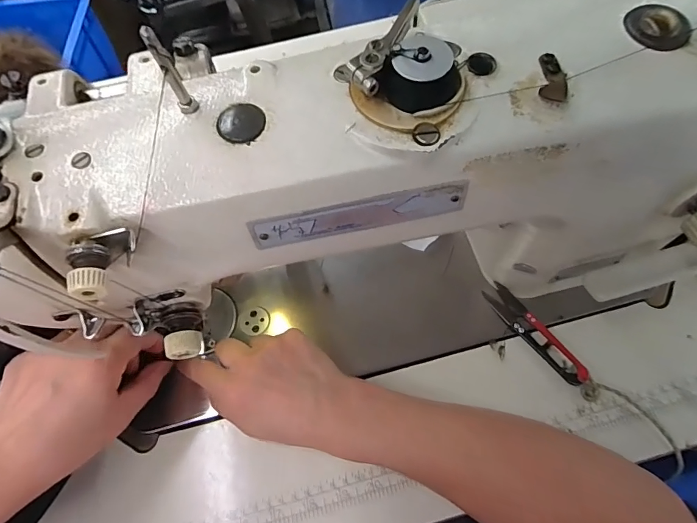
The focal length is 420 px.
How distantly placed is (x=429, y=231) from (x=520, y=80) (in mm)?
85

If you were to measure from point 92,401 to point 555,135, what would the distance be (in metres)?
0.310

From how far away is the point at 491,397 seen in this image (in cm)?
34.1

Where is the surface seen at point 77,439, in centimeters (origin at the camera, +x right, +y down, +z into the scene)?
(-17.1, 11.2, 27.5)

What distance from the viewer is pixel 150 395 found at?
33.4 centimetres

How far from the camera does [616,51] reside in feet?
0.621

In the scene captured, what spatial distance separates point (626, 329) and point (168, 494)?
1.483 feet

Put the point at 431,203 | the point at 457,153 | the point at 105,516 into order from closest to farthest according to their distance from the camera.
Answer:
the point at 457,153, the point at 431,203, the point at 105,516

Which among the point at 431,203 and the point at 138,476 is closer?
the point at 431,203

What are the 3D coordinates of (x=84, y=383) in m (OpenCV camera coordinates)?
(-0.167, 0.077, 0.276)

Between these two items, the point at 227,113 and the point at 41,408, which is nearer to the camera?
the point at 227,113

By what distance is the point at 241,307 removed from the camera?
39.6 centimetres

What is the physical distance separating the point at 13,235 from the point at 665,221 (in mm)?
376

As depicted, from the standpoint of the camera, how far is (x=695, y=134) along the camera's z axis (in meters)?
0.206

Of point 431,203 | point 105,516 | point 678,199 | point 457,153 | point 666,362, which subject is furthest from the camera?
point 666,362

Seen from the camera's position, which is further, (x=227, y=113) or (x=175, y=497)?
(x=175, y=497)

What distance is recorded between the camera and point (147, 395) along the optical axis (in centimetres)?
33.1

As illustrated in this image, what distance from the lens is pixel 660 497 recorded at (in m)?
0.274

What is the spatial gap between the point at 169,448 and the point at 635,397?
0.380 m

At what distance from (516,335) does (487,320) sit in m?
0.026

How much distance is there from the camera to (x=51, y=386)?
0.271 metres

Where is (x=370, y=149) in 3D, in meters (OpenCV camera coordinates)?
(0.010, -0.049, 0.183)

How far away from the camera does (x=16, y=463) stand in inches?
9.95
